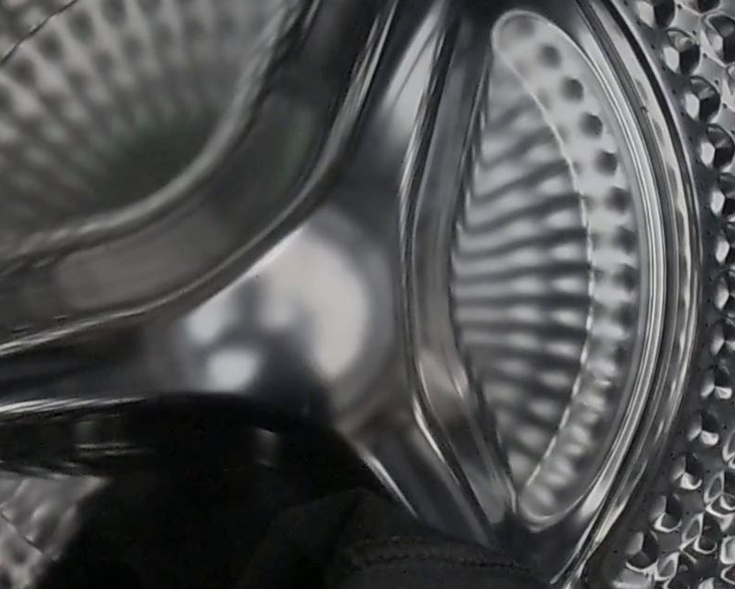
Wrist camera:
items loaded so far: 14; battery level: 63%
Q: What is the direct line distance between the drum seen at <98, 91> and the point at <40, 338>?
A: 4.7 inches
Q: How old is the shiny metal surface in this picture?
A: Can't tell from the photo.
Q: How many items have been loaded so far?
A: So far, 14 items have been loaded.
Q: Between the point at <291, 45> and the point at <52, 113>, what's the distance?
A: 4.4 inches
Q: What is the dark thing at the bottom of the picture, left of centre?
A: It looks like a piece of black fabric with a seam running along it.
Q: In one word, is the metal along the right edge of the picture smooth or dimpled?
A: Dimpled
